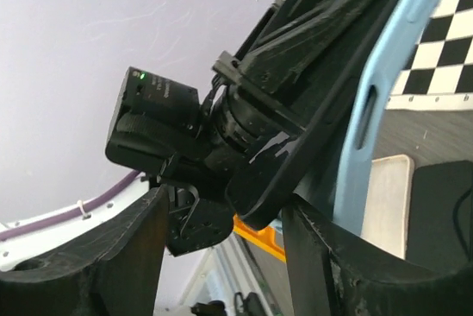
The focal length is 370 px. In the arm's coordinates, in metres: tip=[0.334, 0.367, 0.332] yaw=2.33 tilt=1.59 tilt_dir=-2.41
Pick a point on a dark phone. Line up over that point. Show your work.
Dark phone: at (443, 203)
Going straight down, the gripper lands at: (241, 205)
Error right in the image ≈ -0.052 m (measured in the arm's xy plane; from this camera angle, the point appears right of the landing spot)
Error up in the image ≈ 0.140 m
Image right, in the arm's axes = (cos(yaw), sin(yaw)) = (cos(2.33), sin(2.33)) = (-0.688, 0.725)
Image up, in the arm's axes = (-sin(yaw), cos(yaw)) = (-0.725, -0.688)
Move = error right × image right + error up × image up = -0.052 × (-0.688, 0.725) + 0.140 × (-0.725, -0.688) = (-0.066, -0.134) m
Goal = tip + move = (0.334, 0.367) + (-0.066, -0.134) = (0.268, 0.233) m
Distance to move = √((-0.066)² + (-0.134)²) = 0.149 m
Lined up before moving (within 0.02 m)? 0.149 ≥ 0.02, so no
